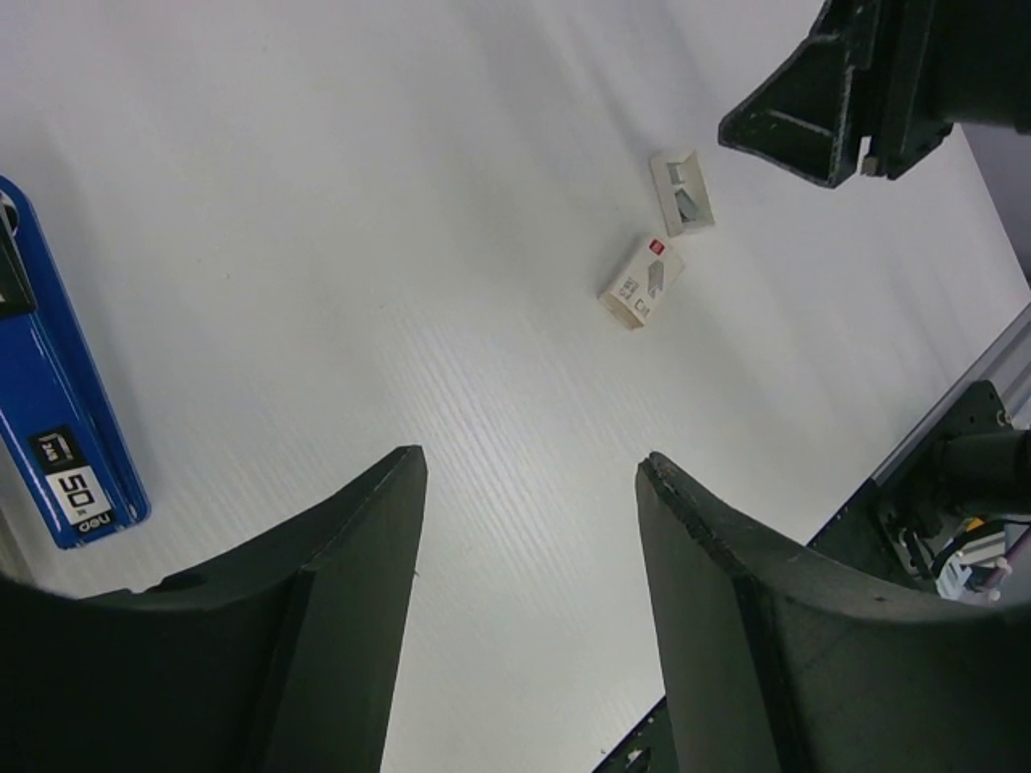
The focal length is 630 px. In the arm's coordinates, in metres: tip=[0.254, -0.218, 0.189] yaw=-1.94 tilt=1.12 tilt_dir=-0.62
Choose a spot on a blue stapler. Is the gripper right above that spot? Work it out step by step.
Blue stapler: pixel (58, 427)
Where the gripper would land: (368, 489)
Offset right in the image ~ -0.118 m
Offset up in the image ~ 0.019 m
Image right, in the arm's axes = (cos(yaw), sin(yaw)) = (cos(-1.94), sin(-1.94)) = (-0.361, -0.933)
Image up, in the arm's axes = (-sin(yaw), cos(yaw)) = (0.933, -0.361)
Move = offset right * image right + offset up * image up = -0.118 * (-0.361, -0.933) + 0.019 * (0.933, -0.361) = (0.060, 0.103) m
New position = tip + move = (0.254, -0.218) + (0.060, 0.103) = (0.314, -0.115) m
Distance to move = sqrt(0.060**2 + 0.103**2) = 0.119 m
Lined up (within 0.02 m)? 0.119 >= 0.02, so no
